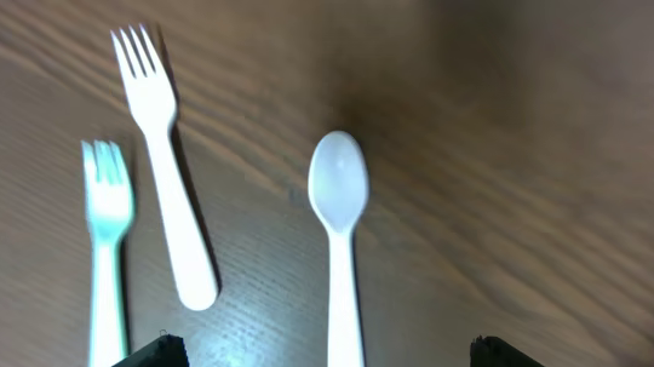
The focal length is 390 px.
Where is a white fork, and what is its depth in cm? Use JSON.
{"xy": [145, 79], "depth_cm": 22.5}
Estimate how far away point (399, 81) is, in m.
0.228
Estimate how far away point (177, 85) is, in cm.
22.8
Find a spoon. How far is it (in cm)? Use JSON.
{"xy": [337, 171], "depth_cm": 22.1}
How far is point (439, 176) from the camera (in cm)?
23.0
